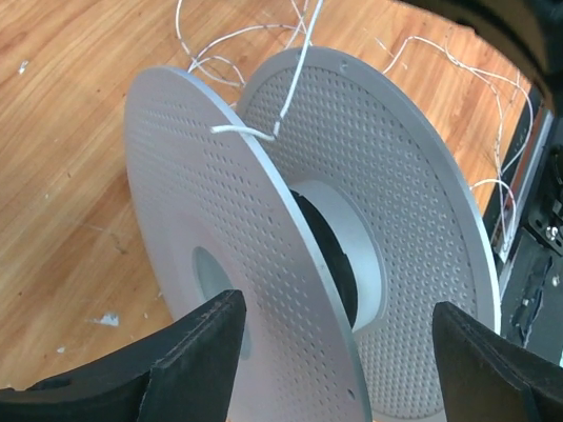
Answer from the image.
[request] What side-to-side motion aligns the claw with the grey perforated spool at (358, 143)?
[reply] right by 0.7 centimeters
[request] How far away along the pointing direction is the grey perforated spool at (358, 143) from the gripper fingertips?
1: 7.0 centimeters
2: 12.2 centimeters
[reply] 1
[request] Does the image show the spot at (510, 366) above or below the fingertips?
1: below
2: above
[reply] 1
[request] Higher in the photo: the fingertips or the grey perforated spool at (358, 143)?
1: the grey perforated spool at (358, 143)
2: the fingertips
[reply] 1
